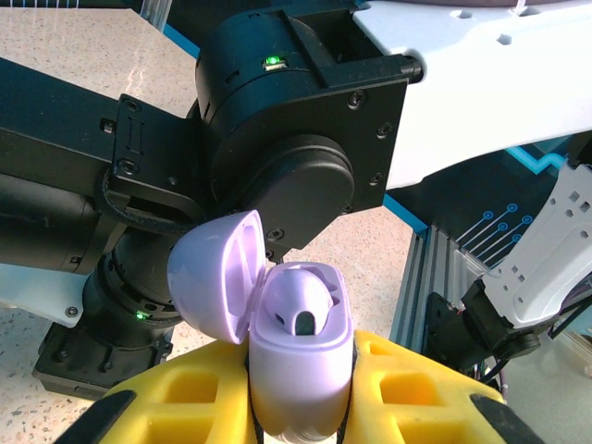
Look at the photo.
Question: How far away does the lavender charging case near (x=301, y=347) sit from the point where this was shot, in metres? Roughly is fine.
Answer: 0.06 metres

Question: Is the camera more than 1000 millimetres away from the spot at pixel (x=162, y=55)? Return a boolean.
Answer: false

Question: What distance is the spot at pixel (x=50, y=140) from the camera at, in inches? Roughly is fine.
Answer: 4 inches

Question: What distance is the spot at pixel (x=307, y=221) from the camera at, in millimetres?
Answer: 126 millimetres

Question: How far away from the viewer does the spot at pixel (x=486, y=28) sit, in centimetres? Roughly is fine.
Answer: 13 centimetres

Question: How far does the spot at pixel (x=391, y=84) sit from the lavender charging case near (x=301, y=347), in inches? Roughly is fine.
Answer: 3 inches

